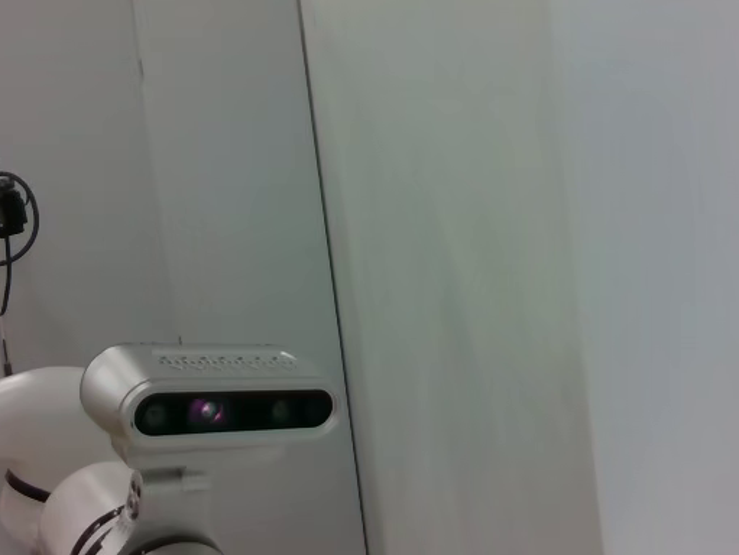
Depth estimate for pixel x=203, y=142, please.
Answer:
1.57 metres
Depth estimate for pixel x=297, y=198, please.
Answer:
1.59 metres
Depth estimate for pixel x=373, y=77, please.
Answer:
1.37 metres
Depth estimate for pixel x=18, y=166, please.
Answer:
1.53 metres
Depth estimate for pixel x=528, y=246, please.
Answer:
1.04 metres
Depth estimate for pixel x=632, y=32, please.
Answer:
0.63 metres
